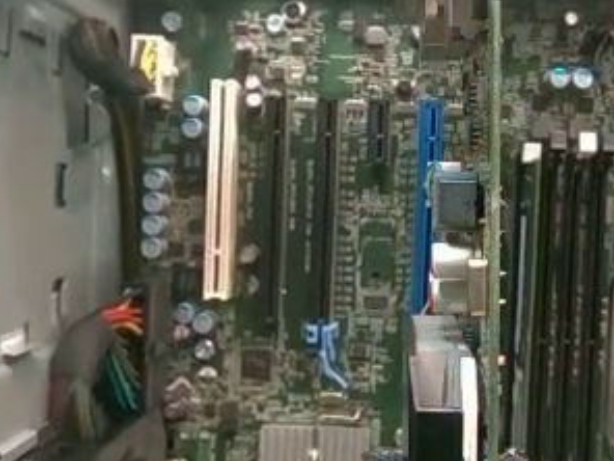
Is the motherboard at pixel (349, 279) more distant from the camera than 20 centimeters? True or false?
true
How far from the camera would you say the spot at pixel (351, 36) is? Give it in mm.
It's roughly 330 millimeters from the lens.
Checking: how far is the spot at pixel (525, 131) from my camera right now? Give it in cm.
Estimated at 32.3 centimeters.
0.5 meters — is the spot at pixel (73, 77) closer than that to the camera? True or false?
true
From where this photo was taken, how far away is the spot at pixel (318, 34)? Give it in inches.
Depth: 13.0 inches.
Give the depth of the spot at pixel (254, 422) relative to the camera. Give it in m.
Its depth is about 0.338 meters.
